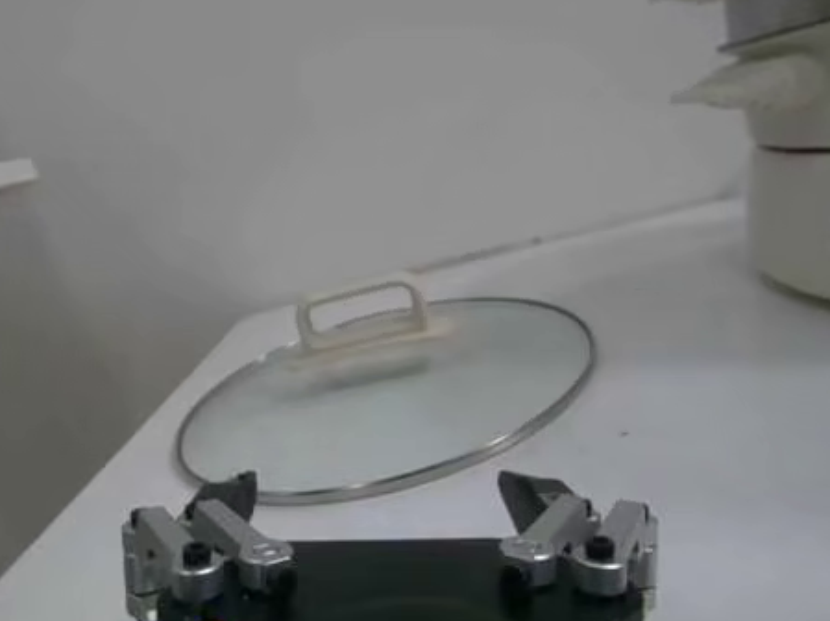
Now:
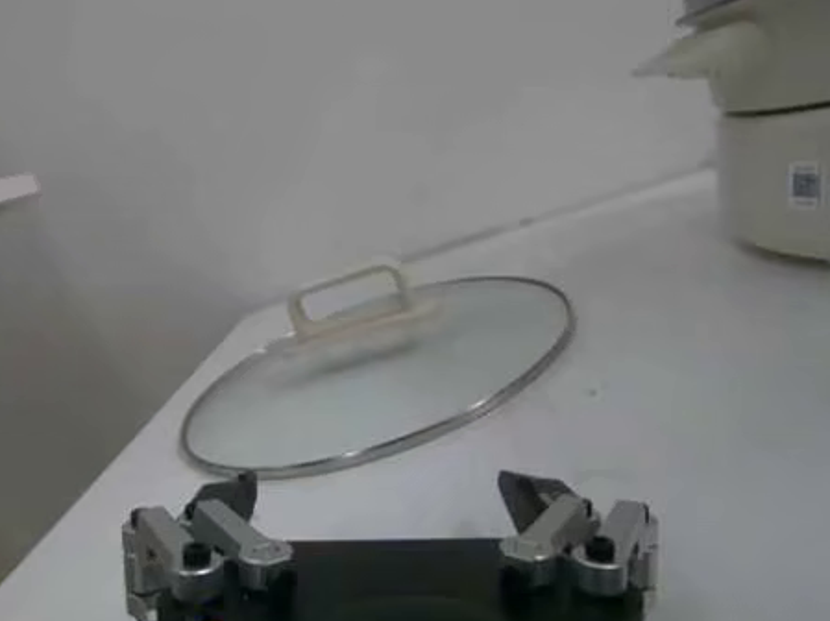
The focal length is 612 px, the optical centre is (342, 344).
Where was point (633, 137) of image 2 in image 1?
[650, 164]
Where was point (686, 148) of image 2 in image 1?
[703, 178]
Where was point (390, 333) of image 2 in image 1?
[398, 351]
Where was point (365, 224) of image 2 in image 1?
[371, 234]
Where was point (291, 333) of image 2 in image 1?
[293, 343]
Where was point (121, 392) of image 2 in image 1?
[107, 390]
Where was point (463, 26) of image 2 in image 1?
[485, 39]
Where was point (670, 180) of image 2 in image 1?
[684, 209]
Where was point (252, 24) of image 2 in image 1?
[268, 21]
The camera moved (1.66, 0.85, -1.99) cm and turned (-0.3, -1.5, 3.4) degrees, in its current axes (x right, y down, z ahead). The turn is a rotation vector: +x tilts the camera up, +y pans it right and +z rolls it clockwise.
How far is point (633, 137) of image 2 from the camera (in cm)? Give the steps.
Same point in image 1: (650, 164)
Lens distortion: small
With the camera's turn undone = (650, 164) rotated by (0.3, 1.5, -3.4) degrees = (659, 139)
Parallax in x = 659 - 633 = 26 px
Pixels from centre = 659 - 342 = 317 px
Depth = (focal length · move right - pixels from centre · move ahead) / parallax = (612 · 1.66 - 317 · (-1.99)) / 26 = (1015.92 - (-630.83)) / 26 = 1646.75 / 26 = 63.3 cm
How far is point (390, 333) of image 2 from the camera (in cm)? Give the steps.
Same point in image 1: (398, 351)
Lens distortion: small
With the camera's turn undone = (398, 351) rotated by (0.3, 1.5, -3.4) degrees = (414, 344)
Parallax in x = 414 - 390 = 24 px
Pixels from centre = 414 - 342 = 72 px
Depth = (focal length · move right - pixels from centre · move ahead) / parallax = (612 · 1.66 - 72 · (-1.99)) / 24 = (1015.92 - (-143.28)) / 24 = 1159.2 / 24 = 48.3 cm
